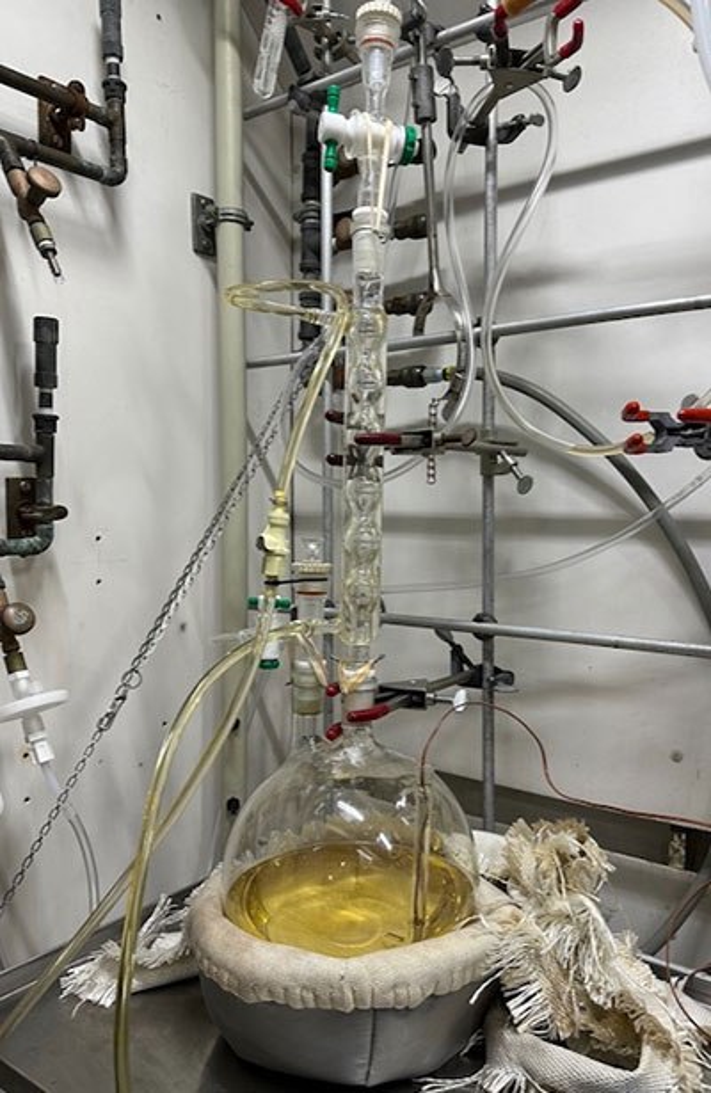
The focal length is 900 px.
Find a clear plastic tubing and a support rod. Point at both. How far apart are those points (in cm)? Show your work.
Clear plastic tubing: pixel (500, 283), depth ~ 95.6 cm
Support rod: pixel (486, 466), depth ~ 97.4 cm
Gap across the image ~ 19.4 cm
Depth gap = 97.4 - 95.6 = 1.8 cm
Distance = sqrt(gap across the image**2 + depth gap**2) = sqrt(19.4**2 + 1.8**2) = 19.5 cm
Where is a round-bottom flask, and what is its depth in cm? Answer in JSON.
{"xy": [351, 852], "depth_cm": 72.8}
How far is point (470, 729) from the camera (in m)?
1.127
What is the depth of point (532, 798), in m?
1.096
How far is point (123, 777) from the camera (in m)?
1.048
